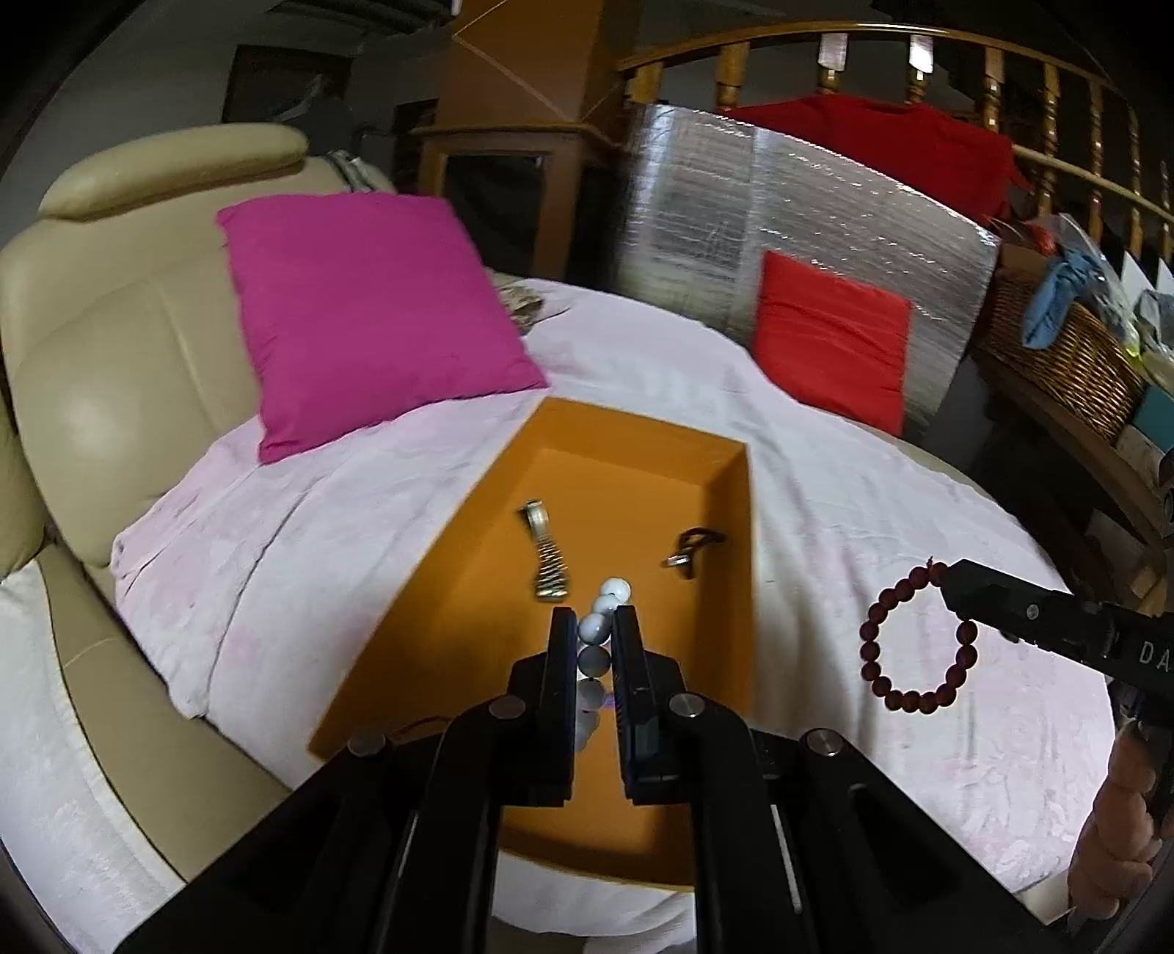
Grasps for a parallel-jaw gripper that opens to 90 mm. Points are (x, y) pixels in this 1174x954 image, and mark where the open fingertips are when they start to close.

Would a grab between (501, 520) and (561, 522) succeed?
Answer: No

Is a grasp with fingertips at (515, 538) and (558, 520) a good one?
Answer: Yes

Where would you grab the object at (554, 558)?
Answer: [[519, 536], [558, 529]]

